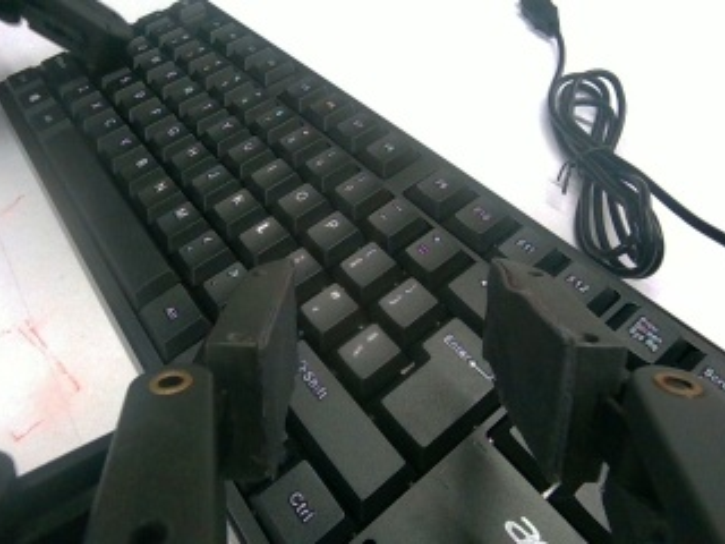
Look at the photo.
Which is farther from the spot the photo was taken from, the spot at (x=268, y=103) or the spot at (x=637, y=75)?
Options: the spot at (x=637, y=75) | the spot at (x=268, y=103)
the spot at (x=637, y=75)
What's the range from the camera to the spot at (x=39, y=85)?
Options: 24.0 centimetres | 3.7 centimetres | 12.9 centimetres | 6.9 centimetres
24.0 centimetres
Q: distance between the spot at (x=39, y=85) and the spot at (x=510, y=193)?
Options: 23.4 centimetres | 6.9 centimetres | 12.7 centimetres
23.4 centimetres
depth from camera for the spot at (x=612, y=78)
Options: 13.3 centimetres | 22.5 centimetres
22.5 centimetres
